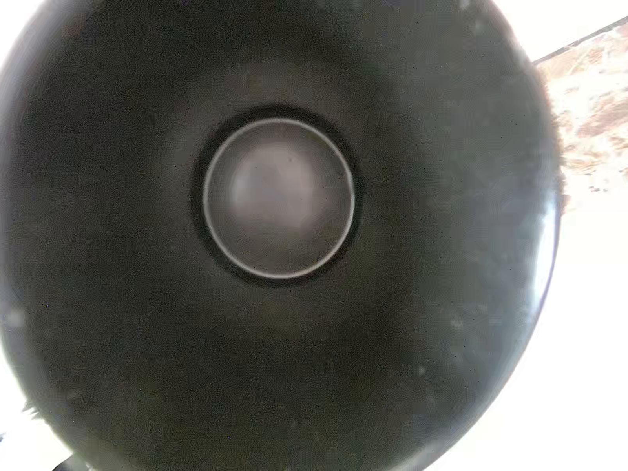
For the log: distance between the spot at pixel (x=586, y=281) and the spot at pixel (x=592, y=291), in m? As the crow flies, the spot at pixel (x=586, y=281) to the spot at pixel (x=592, y=291) is 0.010 m.
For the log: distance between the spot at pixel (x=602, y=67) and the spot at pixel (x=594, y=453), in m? As the crow flies, the spot at pixel (x=602, y=67) to the spot at pixel (x=594, y=453) is 0.398 m.
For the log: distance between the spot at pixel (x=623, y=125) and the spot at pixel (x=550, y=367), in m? As the crow flies, the spot at pixel (x=623, y=125) to the spot at pixel (x=550, y=367) is 0.254 m.
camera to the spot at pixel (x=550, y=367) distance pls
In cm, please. The distance from the camera to the spot at pixel (x=550, y=367) is 24.4 cm.
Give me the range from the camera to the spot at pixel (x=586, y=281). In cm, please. The spot at pixel (x=586, y=281) sits 24.4 cm from the camera.
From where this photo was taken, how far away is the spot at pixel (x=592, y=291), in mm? The spot at pixel (x=592, y=291) is at a depth of 238 mm.
